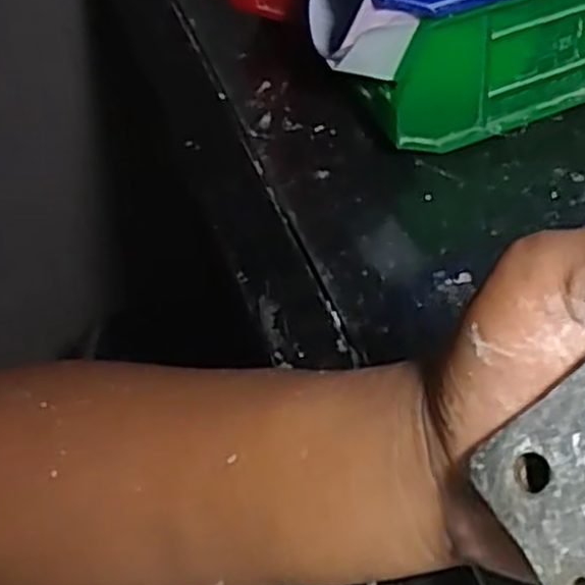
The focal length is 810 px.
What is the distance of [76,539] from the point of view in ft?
1.055

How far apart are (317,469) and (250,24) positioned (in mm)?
323

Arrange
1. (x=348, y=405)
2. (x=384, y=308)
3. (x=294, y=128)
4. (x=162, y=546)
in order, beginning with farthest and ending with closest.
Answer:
(x=294, y=128)
(x=384, y=308)
(x=162, y=546)
(x=348, y=405)

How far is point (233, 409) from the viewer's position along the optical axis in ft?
0.986

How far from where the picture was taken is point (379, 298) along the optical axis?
1.233 feet

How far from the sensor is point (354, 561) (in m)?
0.279

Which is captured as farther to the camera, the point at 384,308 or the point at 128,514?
the point at 384,308

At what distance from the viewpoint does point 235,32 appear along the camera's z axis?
1.670ft

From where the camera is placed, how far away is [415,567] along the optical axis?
27.3 cm

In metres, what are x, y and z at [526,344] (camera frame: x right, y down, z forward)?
(0.066, 0.015, 0.227)

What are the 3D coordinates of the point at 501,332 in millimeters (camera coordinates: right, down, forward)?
(59, 11, 229)

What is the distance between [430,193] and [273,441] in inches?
6.98

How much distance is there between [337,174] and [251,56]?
12.2cm

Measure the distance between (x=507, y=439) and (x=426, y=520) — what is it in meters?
0.049

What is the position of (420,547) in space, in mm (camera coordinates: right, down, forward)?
(41, 79, 268)

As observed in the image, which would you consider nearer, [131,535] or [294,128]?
[131,535]

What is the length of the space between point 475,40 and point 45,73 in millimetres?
570

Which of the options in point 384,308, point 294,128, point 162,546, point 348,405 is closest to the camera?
point 348,405

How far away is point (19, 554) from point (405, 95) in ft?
0.833

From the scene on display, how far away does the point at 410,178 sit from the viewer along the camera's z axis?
0.420m

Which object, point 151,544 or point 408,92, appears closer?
point 151,544

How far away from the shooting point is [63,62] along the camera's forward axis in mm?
817

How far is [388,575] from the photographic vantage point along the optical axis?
278mm
